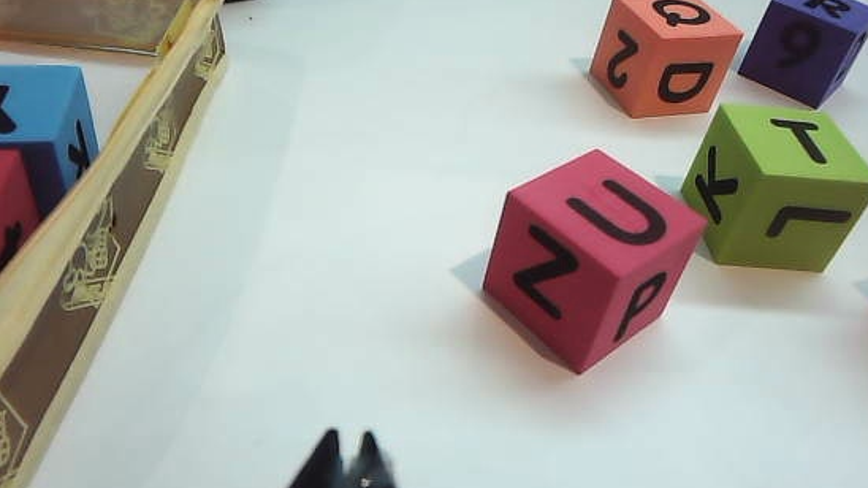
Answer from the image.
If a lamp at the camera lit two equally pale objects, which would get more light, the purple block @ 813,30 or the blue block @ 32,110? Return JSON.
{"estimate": "the blue block"}

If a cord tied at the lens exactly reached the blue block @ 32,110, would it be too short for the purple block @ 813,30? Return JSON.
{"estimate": "yes"}

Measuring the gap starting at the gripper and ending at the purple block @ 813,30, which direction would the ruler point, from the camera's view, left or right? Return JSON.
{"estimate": "right"}

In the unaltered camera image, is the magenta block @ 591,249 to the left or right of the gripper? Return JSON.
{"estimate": "right"}

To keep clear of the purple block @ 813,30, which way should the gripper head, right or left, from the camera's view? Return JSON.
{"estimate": "left"}

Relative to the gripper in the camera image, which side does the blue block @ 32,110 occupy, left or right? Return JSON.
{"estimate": "left"}

